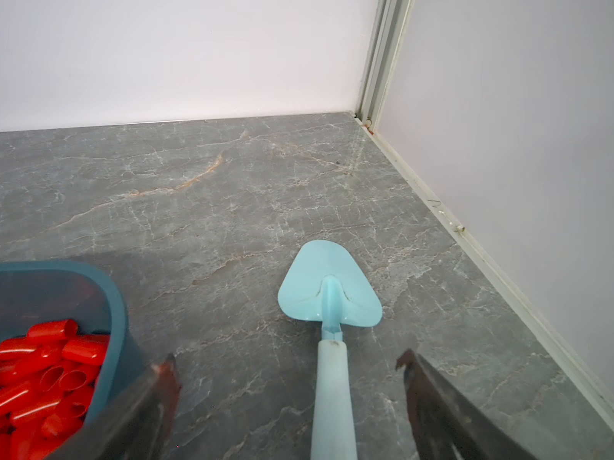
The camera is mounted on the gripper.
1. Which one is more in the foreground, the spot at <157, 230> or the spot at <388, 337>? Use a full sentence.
Looking at the spot at <157, 230> and the spot at <388, 337>, what sits nearer the lens is the spot at <388, 337>.
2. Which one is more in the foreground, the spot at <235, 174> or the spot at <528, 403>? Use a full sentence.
Looking at the spot at <235, 174> and the spot at <528, 403>, what sits nearer the lens is the spot at <528, 403>.
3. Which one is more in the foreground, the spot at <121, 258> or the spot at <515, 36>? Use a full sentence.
Looking at the spot at <121, 258> and the spot at <515, 36>, what sits nearer the lens is the spot at <121, 258>.
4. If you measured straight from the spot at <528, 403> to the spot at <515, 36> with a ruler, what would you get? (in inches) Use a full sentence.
From the spot at <528, 403> to the spot at <515, 36> it is 11.2 inches.
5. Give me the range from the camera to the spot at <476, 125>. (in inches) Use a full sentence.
The depth of the spot at <476, 125> is 11.5 inches.
